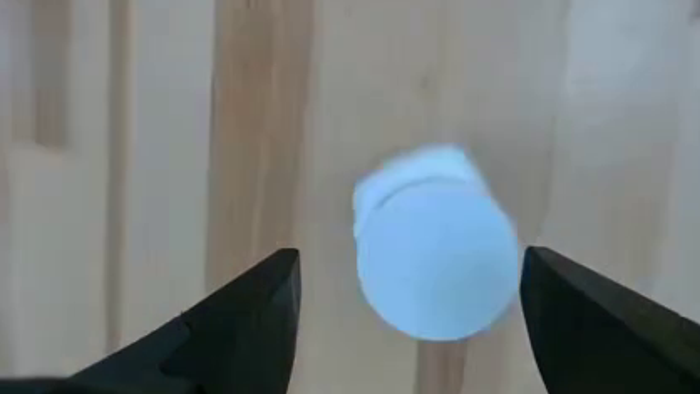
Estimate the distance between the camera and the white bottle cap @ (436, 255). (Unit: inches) around 5 inches
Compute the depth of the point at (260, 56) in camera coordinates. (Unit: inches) around 8 inches
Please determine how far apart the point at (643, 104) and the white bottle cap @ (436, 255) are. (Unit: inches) around 5 inches
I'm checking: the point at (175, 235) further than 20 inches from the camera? no
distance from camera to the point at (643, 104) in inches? around 8 inches
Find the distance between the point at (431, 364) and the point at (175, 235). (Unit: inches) around 5 inches
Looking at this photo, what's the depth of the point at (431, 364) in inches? around 9 inches
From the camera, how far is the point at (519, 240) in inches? around 8 inches
